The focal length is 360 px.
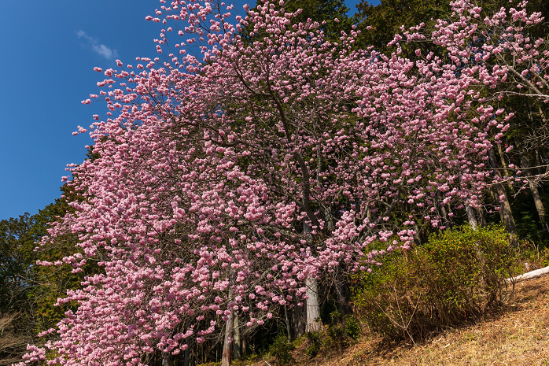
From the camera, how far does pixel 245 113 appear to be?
11318mm

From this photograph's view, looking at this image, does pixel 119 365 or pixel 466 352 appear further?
pixel 119 365

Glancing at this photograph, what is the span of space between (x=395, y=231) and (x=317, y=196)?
4.62 meters

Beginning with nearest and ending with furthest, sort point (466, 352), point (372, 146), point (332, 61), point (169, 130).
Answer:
point (466, 352), point (169, 130), point (372, 146), point (332, 61)

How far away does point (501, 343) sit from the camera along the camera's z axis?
16.1 ft

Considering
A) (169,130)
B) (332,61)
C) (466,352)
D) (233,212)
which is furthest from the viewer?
(332,61)

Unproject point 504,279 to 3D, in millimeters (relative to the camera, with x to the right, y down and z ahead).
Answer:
(3986, 1663, 6308)

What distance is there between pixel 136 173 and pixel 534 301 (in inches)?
334

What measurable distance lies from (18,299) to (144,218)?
81.7 feet

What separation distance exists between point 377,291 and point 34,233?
26.2 metres

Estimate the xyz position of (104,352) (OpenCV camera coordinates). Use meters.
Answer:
(-2.95, 2.92, 6.19)

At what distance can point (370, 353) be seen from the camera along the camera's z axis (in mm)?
6902

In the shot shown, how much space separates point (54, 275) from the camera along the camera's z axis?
18.9 meters

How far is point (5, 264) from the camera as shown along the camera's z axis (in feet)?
83.6

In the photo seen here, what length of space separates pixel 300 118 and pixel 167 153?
3.87 m

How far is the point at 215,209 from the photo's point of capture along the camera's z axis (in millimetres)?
6336

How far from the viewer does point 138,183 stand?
8372mm

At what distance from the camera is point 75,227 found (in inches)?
322

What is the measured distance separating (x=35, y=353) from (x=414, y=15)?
17277 millimetres

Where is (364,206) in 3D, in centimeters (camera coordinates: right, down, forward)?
(262, 69, 1056)

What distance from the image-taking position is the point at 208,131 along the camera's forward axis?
30.4ft

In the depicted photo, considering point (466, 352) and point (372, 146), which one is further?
point (372, 146)

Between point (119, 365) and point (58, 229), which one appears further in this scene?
point (58, 229)
